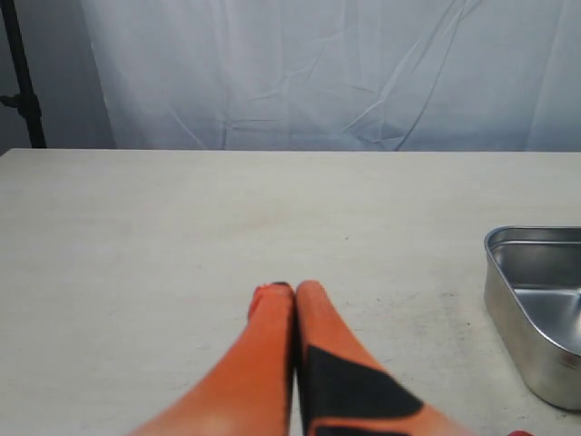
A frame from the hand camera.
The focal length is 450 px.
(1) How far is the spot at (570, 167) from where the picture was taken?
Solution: Roughly 649 millimetres.
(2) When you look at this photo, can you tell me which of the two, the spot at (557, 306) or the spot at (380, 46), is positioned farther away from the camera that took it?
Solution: It would be the spot at (380, 46).
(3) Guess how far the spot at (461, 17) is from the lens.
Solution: It's about 661 millimetres away.
